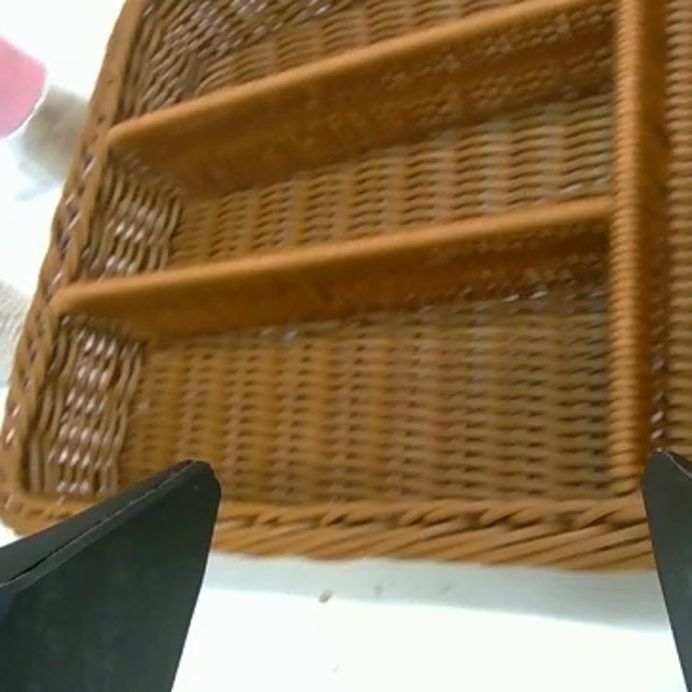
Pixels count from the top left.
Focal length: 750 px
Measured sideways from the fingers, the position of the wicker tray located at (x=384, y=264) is 1.9 cm left.
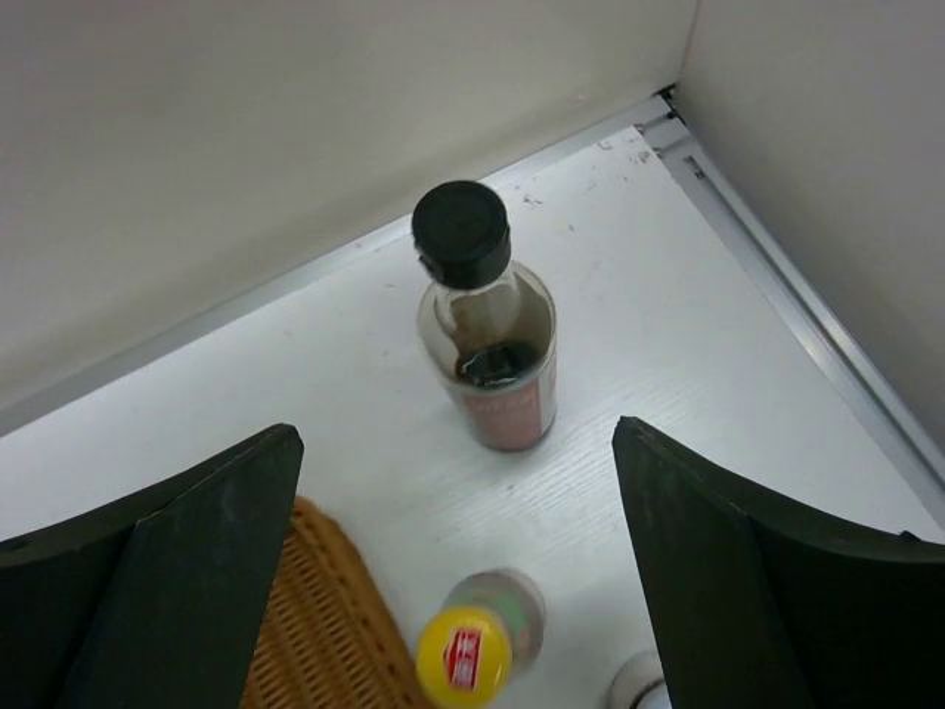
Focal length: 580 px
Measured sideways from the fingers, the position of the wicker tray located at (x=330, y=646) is 8.8 cm left.
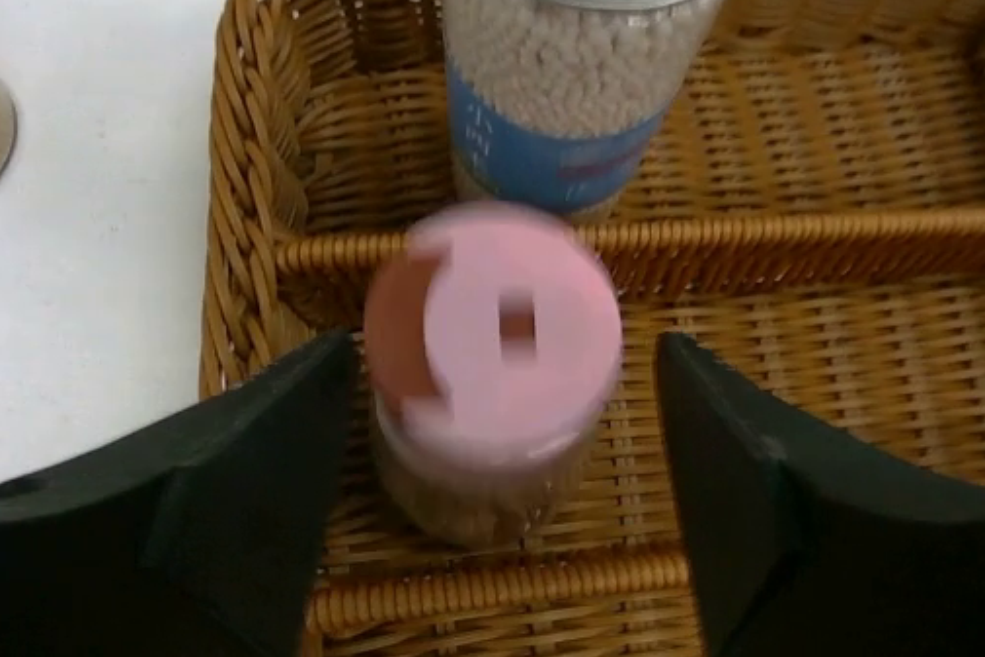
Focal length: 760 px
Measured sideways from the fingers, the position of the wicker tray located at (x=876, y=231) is 10.4 cm right.
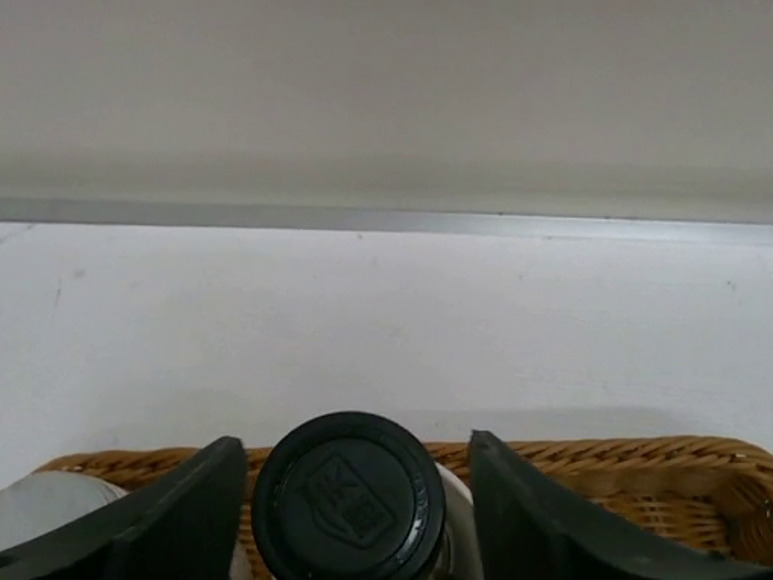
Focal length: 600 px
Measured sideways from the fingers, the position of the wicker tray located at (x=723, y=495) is 18.4 cm right.
